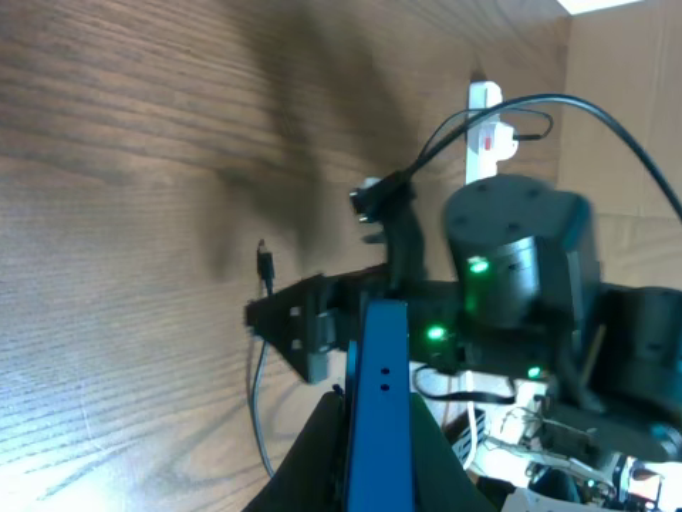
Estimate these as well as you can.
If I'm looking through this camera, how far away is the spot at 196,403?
Around 37.1 cm.

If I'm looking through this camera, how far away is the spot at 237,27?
Around 35.8 cm.

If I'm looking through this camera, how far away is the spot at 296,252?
Around 43.0 cm.

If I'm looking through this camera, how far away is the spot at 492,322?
Around 23.4 cm.

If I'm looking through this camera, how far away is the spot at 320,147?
Around 43.8 cm.

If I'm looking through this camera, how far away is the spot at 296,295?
Around 29.8 cm.

